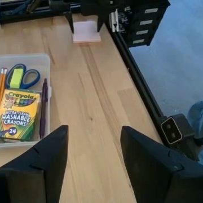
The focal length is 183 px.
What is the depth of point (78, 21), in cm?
53.9
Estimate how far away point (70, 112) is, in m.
0.393
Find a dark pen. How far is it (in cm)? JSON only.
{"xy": [43, 107], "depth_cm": 37.6}
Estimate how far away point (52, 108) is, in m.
0.397
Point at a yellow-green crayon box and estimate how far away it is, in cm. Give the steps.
Location: (17, 115)
Edge pixels: (12, 139), (22, 90)
Size in the image = √((22 - 12)² + (139 - 90)²) = 50 px
Physical size ≈ 10.1 cm
Depth = focal length · physical size / size in the image = 183 · 10.1 / 50 = 37.0 cm
